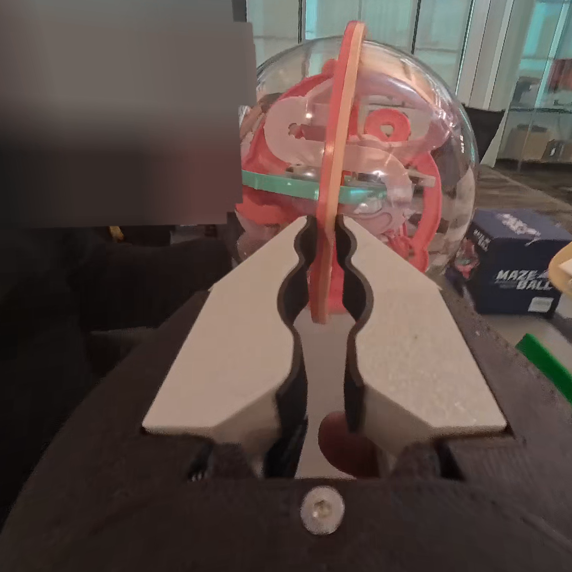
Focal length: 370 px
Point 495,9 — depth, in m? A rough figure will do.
Its depth is about 4.11 m.

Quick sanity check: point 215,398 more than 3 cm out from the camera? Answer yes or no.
Yes

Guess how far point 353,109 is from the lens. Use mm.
I'd say 147 mm.

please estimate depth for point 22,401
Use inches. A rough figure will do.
14 in from the camera.

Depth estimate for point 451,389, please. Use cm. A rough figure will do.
Close to 7 cm.

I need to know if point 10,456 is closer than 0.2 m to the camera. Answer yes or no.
No

